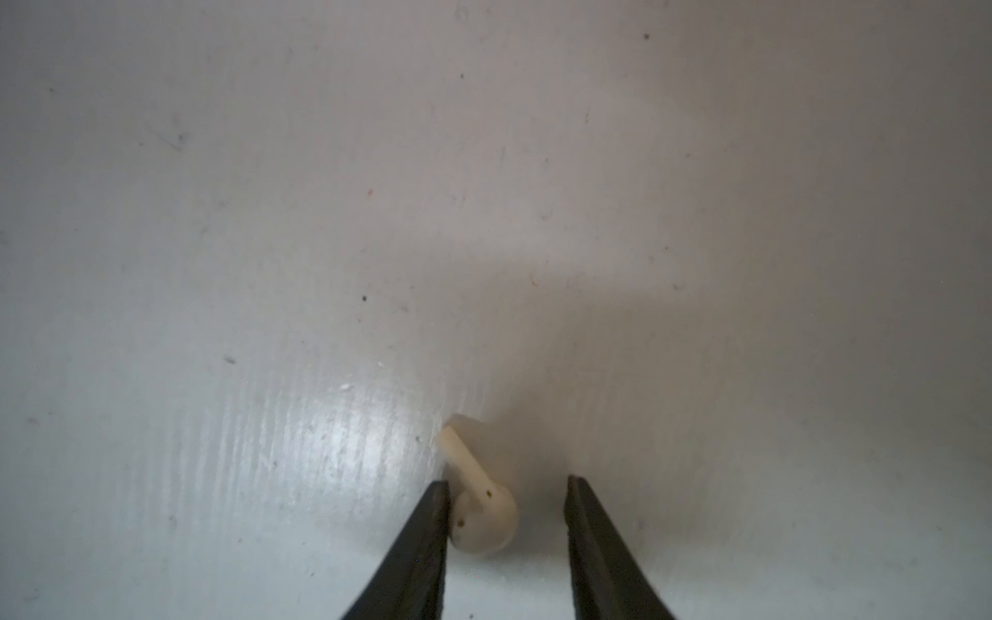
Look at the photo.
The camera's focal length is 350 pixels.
fingers -> the white earbud: lateral, vertical, depth?
=> Head 0.6 cm left, 0.3 cm down and 0.1 cm back.
